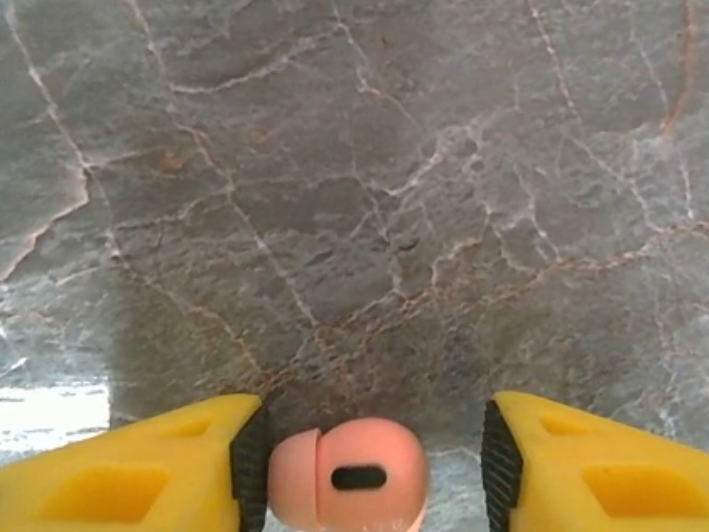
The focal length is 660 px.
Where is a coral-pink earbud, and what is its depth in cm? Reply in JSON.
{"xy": [353, 482], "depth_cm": 8.5}
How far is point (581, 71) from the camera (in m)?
0.09
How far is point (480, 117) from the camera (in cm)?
8.6
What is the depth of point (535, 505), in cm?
6.6
